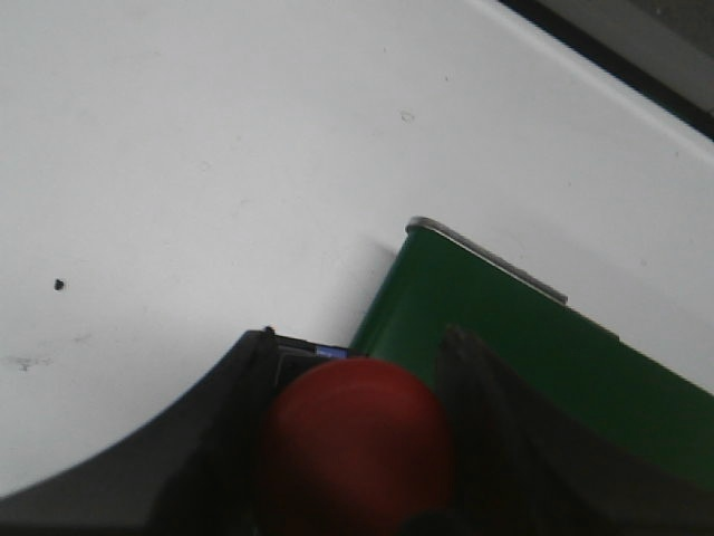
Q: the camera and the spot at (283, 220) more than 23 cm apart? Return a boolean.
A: True
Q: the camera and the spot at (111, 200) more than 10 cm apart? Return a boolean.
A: True
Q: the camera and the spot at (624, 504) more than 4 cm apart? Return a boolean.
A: True
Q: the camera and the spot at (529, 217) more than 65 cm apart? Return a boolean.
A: False
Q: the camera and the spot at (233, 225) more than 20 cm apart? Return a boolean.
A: True
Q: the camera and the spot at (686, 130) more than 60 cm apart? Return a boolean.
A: False
